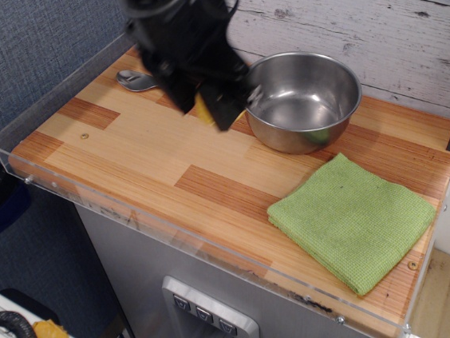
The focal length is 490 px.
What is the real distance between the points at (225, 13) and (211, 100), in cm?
5.4
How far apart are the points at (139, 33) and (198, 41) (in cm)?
5.0
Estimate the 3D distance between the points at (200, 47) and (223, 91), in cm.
3.0
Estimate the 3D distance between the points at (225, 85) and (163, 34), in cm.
4.9
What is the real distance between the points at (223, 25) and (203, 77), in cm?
3.4
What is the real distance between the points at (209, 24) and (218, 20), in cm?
0.8
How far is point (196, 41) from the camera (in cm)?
28.9
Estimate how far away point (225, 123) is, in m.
0.325
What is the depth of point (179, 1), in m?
0.256
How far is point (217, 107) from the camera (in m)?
0.305
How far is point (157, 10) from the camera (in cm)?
25.2
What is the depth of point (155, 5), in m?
0.255
